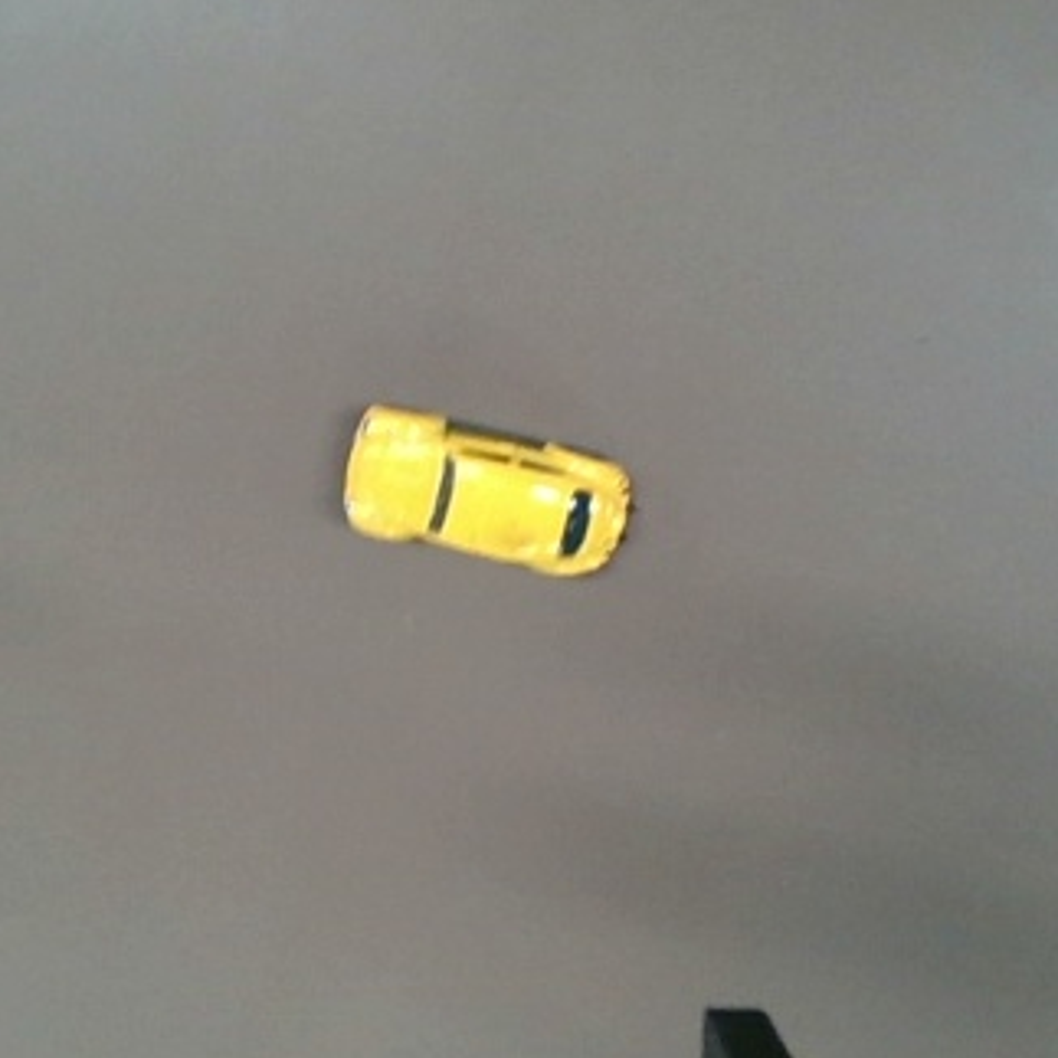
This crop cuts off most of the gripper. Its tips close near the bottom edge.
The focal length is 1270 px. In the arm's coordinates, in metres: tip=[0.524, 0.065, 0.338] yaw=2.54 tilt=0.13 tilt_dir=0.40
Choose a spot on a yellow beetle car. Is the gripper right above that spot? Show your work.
Yellow beetle car: pixel (486, 492)
Going straight down, the gripper lands at: (445, 544)
Error right in the image ~ 0.015 m
Error up in the image ~ 0.020 m
Image right, in the arm's axes = (cos(yaw), sin(yaw)) = (cos(2.54), sin(2.54)) = (-0.824, 0.566)
Image up, in the arm's axes = (-sin(yaw), cos(yaw)) = (-0.566, -0.824)
Move = error right * image right + error up * image up = 0.015 * (-0.824, 0.566) + 0.020 * (-0.566, -0.824) = (-0.024, -0.008) m
Target = tip + move = (0.524, 0.065) + (-0.024, -0.008) = (0.500, 0.057) m
Length of the move = sqrt((-0.024)**2 + (-0.008)**2) = 0.025 m
Lined up (within 0.02 m)? 0.025 >= 0.02, so no
